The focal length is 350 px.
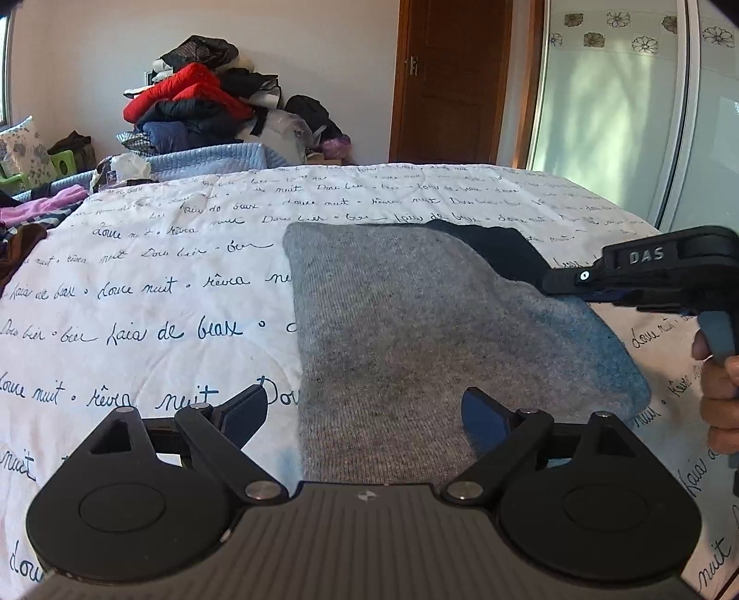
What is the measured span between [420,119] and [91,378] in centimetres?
257.7

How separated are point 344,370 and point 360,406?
2.3 cm

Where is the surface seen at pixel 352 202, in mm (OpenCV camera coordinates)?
(-18, -153, 475)

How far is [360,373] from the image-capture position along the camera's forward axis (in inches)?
7.06

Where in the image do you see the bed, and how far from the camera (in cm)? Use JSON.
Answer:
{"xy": [162, 277], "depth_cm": 29.6}

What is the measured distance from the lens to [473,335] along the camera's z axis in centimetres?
19.9

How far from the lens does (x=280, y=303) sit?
0.893 feet

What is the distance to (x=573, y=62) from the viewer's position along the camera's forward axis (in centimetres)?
93.4

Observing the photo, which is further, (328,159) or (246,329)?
(328,159)

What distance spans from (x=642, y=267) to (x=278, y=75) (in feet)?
7.986

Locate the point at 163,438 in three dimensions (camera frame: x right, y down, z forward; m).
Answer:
(-0.059, 0.038, 0.083)

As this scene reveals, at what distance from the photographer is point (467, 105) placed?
2214mm

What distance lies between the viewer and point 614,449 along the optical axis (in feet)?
0.237

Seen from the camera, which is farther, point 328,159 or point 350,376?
point 328,159

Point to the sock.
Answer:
[393, 333]

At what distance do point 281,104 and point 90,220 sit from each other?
1.941 m

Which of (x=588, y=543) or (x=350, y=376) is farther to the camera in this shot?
(x=350, y=376)

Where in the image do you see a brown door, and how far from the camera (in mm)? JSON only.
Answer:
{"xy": [453, 79], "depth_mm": 2074}

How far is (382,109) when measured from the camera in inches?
85.77

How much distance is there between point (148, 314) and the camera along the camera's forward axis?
252 millimetres
